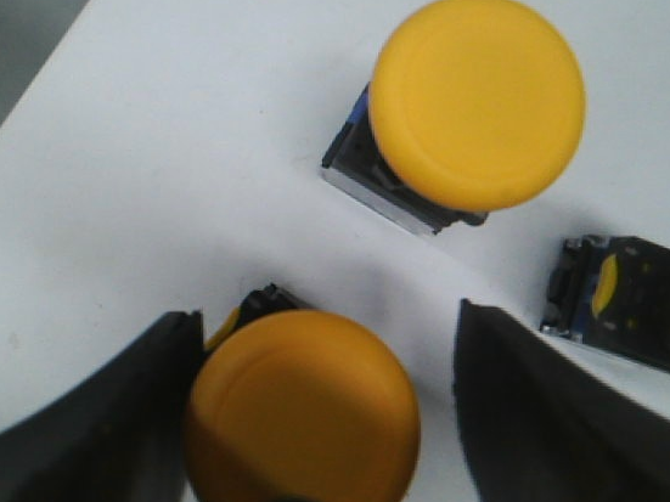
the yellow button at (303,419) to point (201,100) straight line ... 11 centimetres
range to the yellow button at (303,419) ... 10 centimetres
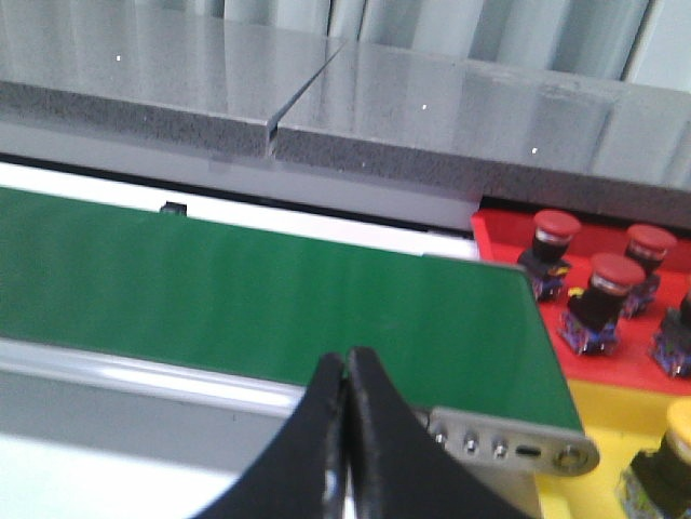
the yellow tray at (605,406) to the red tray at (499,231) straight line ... 24 centimetres
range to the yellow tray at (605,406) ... 34 centimetres
